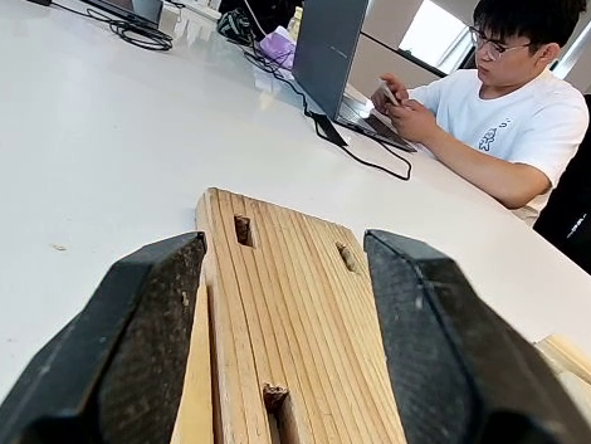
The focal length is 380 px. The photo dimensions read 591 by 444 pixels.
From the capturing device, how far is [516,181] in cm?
86.4

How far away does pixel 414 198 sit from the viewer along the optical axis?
0.611 metres

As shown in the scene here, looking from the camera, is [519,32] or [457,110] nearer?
[519,32]

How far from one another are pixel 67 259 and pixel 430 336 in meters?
0.191

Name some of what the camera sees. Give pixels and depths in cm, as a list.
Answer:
- board (301,307): 21.6 cm
- laptop (332,42): 79.7 cm

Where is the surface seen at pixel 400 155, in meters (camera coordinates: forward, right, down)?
(0.827, 0.224, -0.143)

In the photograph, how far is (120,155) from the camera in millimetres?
301

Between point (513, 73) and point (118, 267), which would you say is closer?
point (118, 267)

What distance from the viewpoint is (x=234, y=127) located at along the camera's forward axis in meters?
0.484

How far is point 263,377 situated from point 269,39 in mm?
1064

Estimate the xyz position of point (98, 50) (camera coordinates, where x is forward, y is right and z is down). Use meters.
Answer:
(0.482, -0.255, -0.222)

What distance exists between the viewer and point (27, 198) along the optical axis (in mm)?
216

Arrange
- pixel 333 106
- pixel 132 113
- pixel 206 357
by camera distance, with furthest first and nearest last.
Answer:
1. pixel 333 106
2. pixel 132 113
3. pixel 206 357

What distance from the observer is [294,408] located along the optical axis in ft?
0.530

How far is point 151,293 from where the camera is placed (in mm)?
68

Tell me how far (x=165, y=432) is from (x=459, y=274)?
6.3 centimetres

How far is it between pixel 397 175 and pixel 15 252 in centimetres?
58.8

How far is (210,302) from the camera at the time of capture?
196 millimetres
